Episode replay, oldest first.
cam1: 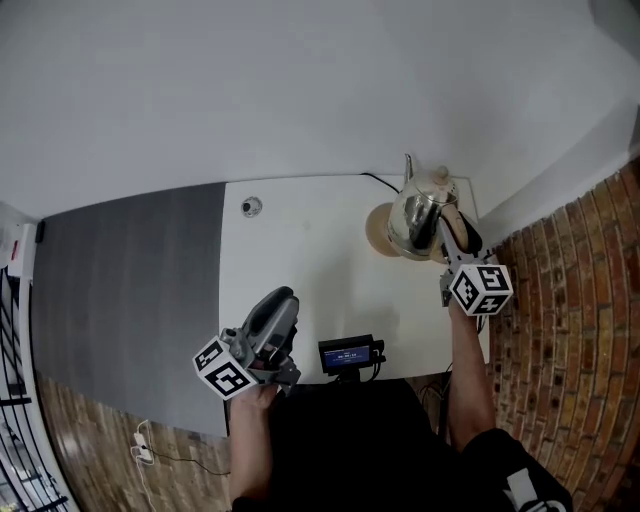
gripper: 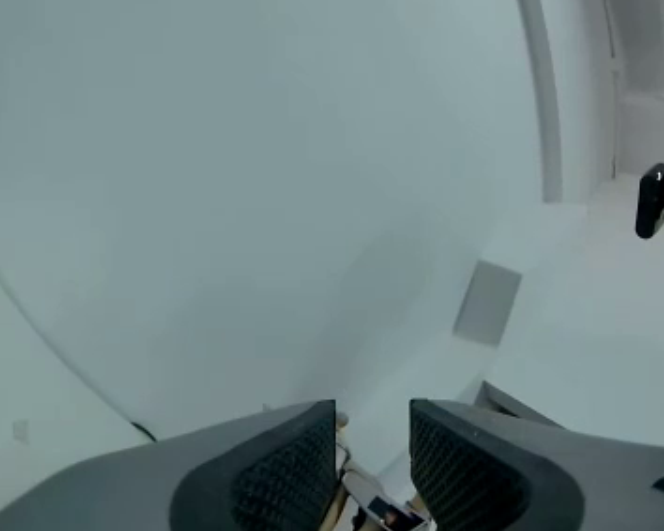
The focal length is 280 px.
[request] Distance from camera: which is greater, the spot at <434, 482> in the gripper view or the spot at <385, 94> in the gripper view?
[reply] The spot at <385, 94> in the gripper view
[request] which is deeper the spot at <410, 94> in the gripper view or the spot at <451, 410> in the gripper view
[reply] The spot at <410, 94> in the gripper view
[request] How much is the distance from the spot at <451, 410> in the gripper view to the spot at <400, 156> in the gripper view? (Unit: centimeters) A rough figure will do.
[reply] About 54 centimetres
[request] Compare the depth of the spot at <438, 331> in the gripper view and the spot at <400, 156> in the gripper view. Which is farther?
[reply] The spot at <438, 331> in the gripper view
